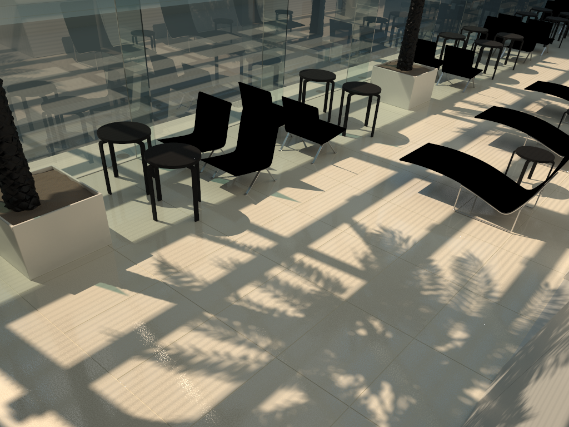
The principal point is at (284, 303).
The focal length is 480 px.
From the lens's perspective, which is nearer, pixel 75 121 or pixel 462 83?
pixel 75 121

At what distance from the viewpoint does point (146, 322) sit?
4.70 m

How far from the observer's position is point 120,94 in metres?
6.78

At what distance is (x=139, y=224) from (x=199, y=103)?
101 inches

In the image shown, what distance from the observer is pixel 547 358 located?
9.39 ft

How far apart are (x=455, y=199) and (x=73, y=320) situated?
17.7 ft

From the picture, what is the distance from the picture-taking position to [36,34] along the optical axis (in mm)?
5629

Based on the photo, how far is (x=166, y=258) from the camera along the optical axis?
5.53 metres

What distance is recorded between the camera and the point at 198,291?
5114 millimetres

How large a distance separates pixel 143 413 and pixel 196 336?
956 millimetres

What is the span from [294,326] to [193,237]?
6.32 ft

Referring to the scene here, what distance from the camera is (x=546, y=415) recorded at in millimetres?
1959

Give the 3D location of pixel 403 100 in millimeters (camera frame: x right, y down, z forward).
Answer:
(2447, -4192, 9992)

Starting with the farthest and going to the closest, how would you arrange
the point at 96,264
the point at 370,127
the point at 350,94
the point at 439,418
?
the point at 370,127
the point at 350,94
the point at 96,264
the point at 439,418

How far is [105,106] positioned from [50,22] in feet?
3.93

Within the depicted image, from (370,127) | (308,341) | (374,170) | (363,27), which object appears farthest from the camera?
(363,27)

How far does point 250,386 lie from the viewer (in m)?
4.18

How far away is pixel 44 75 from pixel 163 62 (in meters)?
1.80

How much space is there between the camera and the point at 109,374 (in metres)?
4.18

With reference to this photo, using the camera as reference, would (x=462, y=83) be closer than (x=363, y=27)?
No

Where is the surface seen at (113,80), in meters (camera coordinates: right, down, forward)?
(-2.33, -3.04, 6.61)

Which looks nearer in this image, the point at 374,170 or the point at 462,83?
the point at 374,170

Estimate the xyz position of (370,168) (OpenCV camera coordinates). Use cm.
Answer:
(138, -216, 773)
